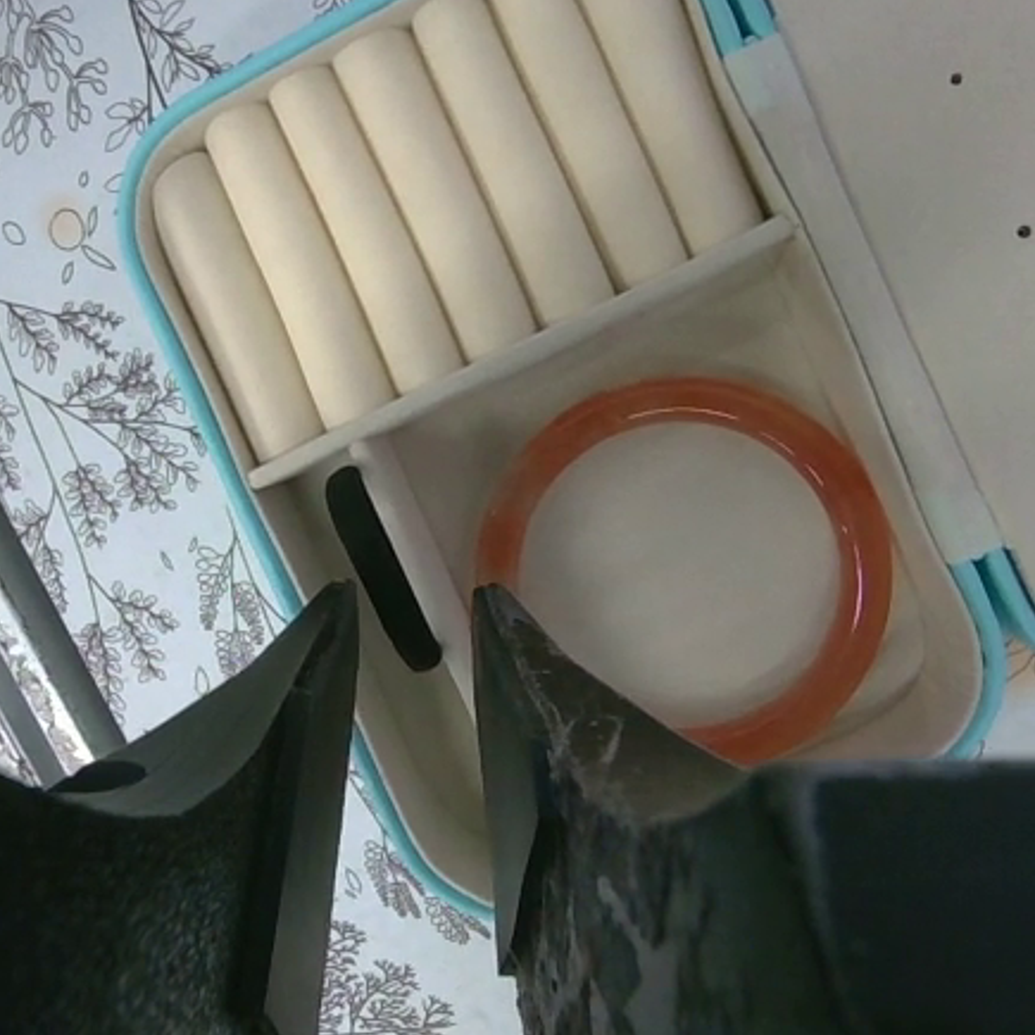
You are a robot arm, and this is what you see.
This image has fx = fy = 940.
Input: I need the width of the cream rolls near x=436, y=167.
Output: 0.013 m.
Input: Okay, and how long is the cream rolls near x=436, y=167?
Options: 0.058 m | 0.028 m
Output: 0.058 m
